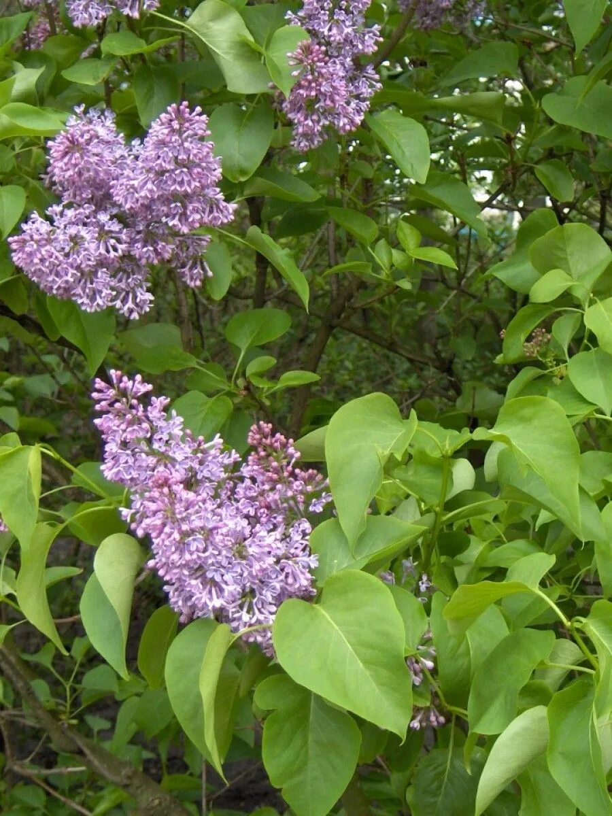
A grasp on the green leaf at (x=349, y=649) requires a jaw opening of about 0.062 m.
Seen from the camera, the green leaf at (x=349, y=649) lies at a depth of 0.751 m.
